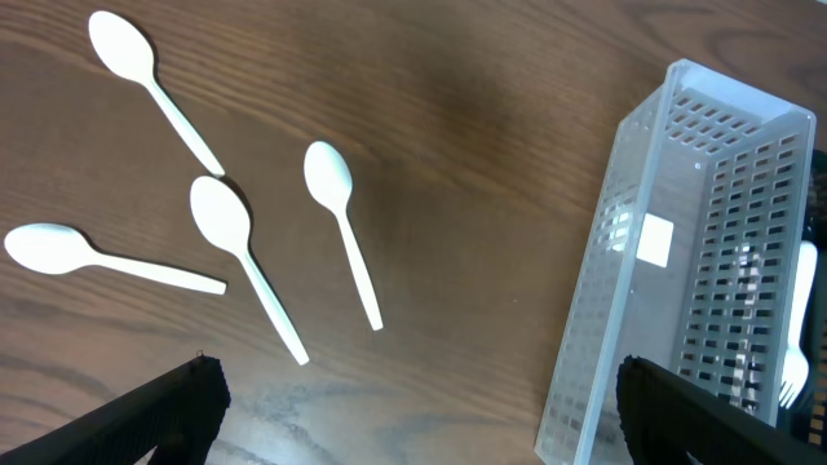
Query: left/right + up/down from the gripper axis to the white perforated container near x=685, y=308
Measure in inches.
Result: right 9.6 in and down 6.1 in
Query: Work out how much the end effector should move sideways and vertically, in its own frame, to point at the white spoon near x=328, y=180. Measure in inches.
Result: left 2.9 in and down 1.8 in
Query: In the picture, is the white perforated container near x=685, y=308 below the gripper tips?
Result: no
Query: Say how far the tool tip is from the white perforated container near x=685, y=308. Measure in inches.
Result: 14.8 in
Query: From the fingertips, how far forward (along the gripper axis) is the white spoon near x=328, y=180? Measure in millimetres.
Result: 270 mm
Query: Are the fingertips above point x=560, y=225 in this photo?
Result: no
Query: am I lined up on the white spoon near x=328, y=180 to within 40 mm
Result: no
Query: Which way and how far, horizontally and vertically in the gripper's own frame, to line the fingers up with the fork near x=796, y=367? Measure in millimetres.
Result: right 341 mm and down 200 mm
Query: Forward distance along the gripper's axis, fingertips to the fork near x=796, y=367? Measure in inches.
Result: 8.3 in
